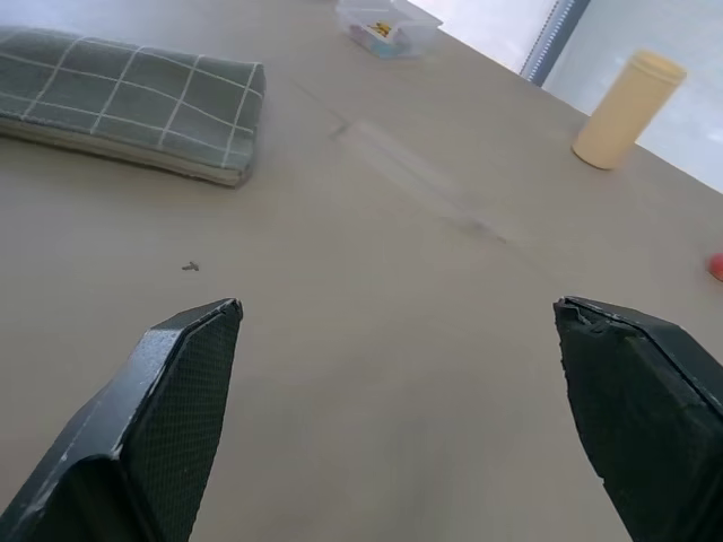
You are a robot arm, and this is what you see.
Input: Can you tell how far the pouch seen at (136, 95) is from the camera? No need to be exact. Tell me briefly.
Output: About 306 millimetres.
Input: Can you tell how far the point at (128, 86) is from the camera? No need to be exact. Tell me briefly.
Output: About 308 millimetres.
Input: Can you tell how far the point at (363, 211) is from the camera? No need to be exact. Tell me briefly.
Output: About 324 millimetres.
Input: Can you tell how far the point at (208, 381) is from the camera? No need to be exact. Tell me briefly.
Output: About 81 millimetres.
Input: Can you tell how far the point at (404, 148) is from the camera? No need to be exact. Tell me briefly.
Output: About 406 millimetres.
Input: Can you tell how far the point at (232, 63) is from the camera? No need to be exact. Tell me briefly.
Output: About 350 millimetres.
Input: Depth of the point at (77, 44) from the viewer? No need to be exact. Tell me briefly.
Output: That's 318 millimetres.
